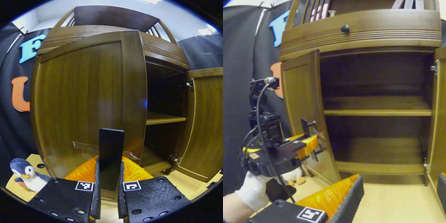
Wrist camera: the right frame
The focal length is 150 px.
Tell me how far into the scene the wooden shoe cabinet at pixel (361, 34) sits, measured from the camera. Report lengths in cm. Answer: 39.5 centimeters
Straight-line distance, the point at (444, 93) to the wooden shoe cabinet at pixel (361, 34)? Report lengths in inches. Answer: 12.3 inches
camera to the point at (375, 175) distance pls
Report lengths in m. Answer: 0.642 meters
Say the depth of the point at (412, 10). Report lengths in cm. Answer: 31.5 centimeters
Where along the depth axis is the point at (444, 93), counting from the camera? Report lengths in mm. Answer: 306 millimeters
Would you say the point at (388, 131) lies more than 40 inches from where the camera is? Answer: no
